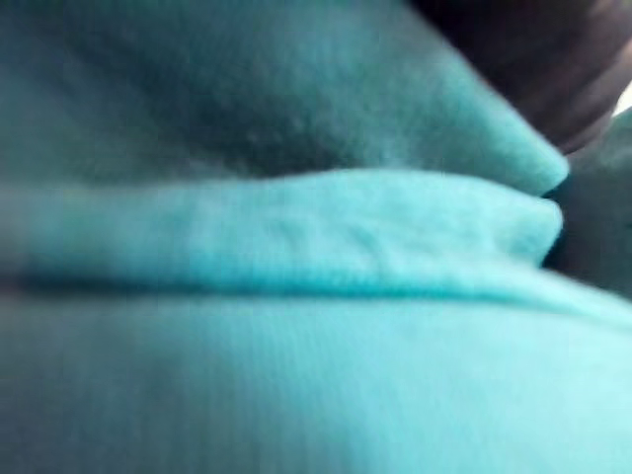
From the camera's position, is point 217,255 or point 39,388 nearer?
point 39,388

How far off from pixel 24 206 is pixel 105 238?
0.024 meters

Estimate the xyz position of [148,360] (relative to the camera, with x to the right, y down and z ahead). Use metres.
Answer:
(-0.039, 0.026, 0.067)

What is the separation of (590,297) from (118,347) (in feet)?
0.424

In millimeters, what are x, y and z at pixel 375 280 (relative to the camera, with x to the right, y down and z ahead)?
(15, 10, 87)

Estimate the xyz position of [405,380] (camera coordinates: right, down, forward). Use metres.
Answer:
(0.019, 0.031, 0.070)

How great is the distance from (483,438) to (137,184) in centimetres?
11.4

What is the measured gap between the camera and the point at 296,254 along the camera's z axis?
0.086m

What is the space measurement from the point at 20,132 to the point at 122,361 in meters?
0.078

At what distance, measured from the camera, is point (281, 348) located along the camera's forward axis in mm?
71

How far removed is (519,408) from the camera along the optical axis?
0.225 ft

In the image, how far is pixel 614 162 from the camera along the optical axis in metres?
0.091

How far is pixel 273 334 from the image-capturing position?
7.4 centimetres

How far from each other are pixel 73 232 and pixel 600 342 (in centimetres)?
13.6

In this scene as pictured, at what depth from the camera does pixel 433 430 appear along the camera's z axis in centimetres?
6.3

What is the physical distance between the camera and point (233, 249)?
0.279 ft

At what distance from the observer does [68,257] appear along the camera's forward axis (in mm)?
80

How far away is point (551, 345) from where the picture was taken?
82 millimetres

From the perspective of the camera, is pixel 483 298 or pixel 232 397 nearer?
pixel 232 397

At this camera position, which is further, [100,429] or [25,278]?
[25,278]
